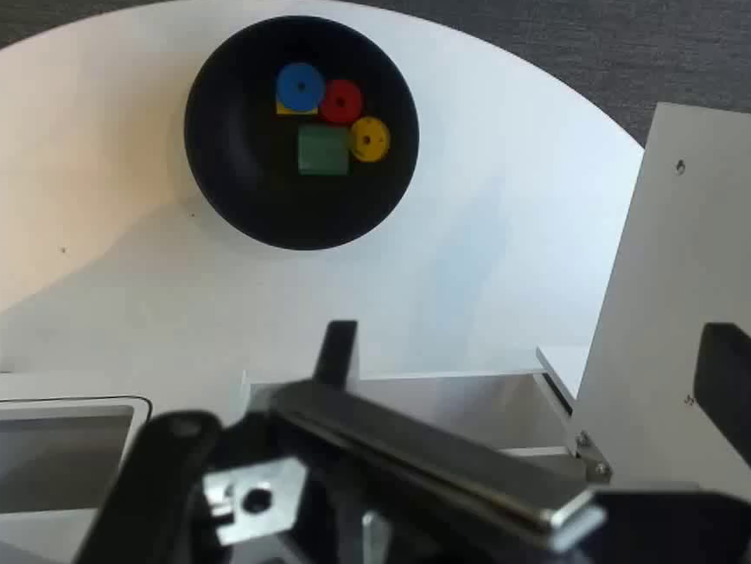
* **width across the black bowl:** 16.7 centimeters
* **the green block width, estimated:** 3.9 centimeters
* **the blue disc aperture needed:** 3.6 centimeters
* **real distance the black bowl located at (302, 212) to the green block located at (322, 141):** 6.0 centimeters
